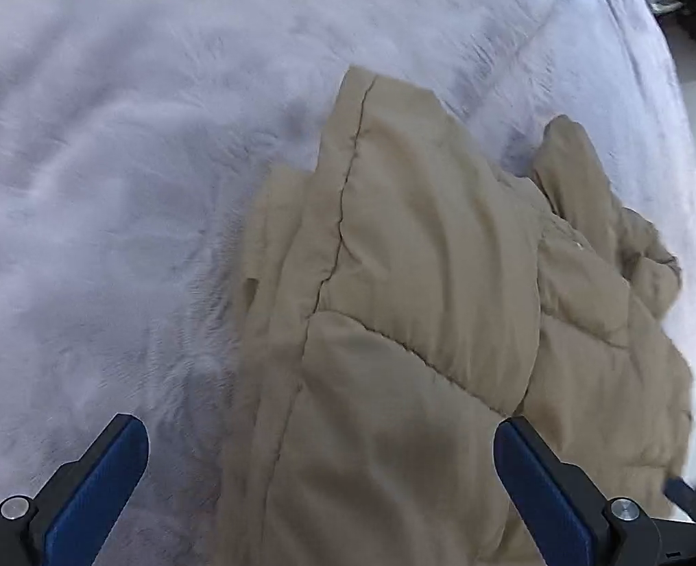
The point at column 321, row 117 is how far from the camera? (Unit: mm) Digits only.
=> 216
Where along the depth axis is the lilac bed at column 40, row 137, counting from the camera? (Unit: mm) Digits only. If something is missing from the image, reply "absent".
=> 133
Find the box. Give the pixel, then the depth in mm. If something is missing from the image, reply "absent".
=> absent
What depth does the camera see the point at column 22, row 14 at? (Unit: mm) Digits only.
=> 118
